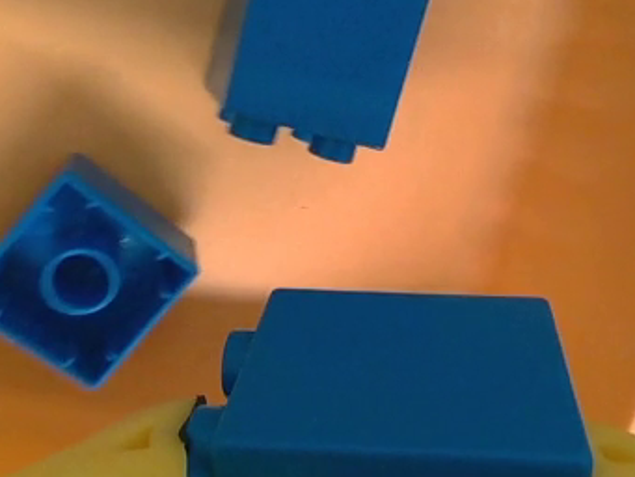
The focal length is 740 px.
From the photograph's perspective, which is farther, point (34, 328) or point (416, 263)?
point (416, 263)

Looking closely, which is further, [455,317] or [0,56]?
[0,56]

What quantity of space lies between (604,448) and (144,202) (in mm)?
108

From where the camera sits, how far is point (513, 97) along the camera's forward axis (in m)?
0.17

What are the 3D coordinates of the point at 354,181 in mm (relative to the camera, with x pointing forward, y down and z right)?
(172, -13, 9)

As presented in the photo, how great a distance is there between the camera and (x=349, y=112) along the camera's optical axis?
134 millimetres

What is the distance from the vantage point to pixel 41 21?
147 mm

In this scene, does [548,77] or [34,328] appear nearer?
[34,328]

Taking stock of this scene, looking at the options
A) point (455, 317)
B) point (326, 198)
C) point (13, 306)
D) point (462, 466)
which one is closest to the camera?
point (462, 466)

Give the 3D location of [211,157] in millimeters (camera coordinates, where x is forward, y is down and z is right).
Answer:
(163, -18, -23)

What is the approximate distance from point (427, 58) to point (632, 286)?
68mm

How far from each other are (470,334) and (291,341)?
0.02m

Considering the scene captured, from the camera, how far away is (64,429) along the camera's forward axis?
0.17m

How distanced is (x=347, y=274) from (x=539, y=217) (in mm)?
49

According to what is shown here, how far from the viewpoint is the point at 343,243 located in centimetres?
17.6

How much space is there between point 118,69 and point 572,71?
0.340 ft

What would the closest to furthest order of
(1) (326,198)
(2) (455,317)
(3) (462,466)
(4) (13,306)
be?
(3) (462,466) < (2) (455,317) < (4) (13,306) < (1) (326,198)

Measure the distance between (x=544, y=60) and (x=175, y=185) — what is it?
9.2 cm

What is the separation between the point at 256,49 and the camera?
12.7 cm

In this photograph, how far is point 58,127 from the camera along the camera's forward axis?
0.15 m

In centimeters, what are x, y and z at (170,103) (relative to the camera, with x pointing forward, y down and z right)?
(15.8, -2.9, -3.1)

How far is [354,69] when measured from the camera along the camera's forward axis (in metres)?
0.13

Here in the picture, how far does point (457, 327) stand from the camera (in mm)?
92
